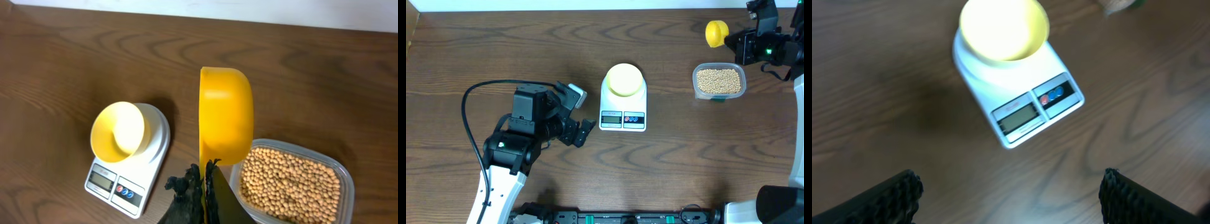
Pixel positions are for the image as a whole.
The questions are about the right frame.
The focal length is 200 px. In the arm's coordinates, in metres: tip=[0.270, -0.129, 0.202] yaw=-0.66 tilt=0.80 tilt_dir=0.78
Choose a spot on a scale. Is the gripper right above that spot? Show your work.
Scale: at (1026, 115)
Going straight down, the gripper lands at: (992, 182)
Offset right in the picture ~ 0.047 m
Offset up in the picture ~ 0.097 m
Picture right, in the arm's axes = (cos(yaw), sin(yaw)) = (cos(-0.66), sin(-0.66)) = (0.790, -0.613)
Picture up, in the arm's axes = (-sin(yaw), cos(yaw)) = (0.613, 0.790)
Move = offset right * picture right + offset up * picture up = 0.047 * (0.790, -0.613) + 0.097 * (0.613, 0.790) = (0.097, 0.048) m
New position = tip + move = (0.270, -0.129) + (0.097, 0.048) = (0.367, -0.081) m
Length of the move = sqrt(0.097**2 + 0.048**2) = 0.108 m
Lined up (within 0.02 m)? 0.108 >= 0.02, so no
